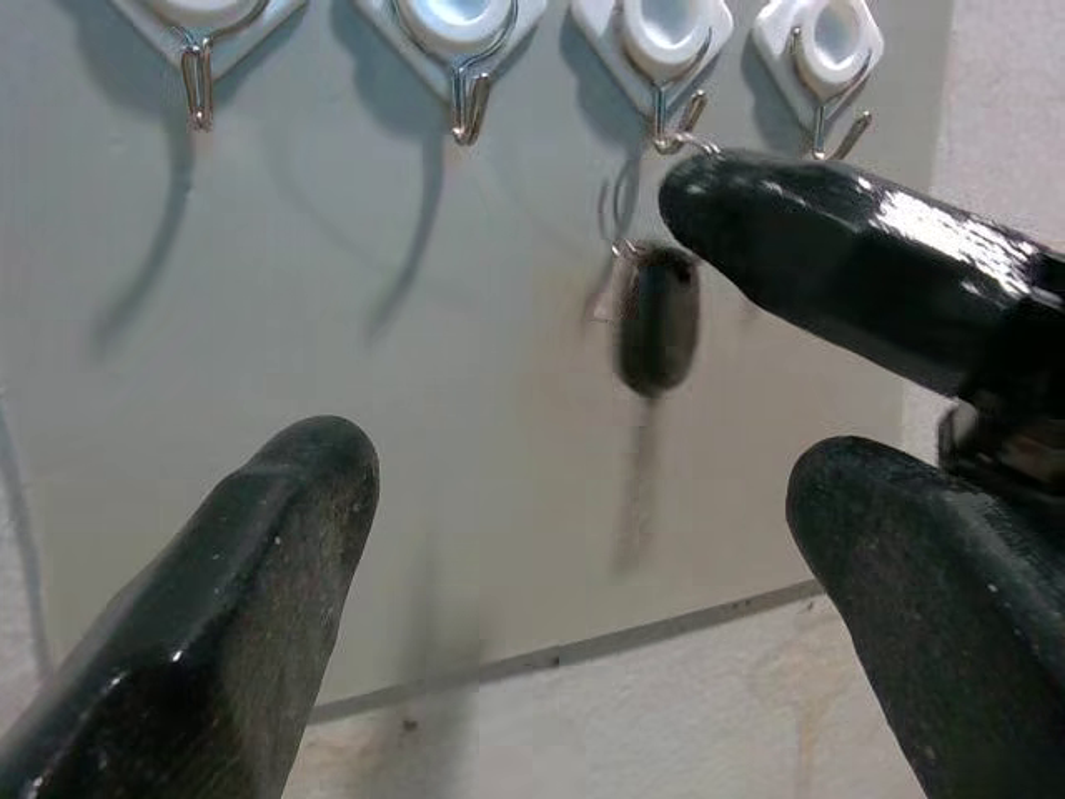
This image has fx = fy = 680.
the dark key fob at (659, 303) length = 4 cm
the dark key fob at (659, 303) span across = 2 cm
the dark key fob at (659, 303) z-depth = 15 cm
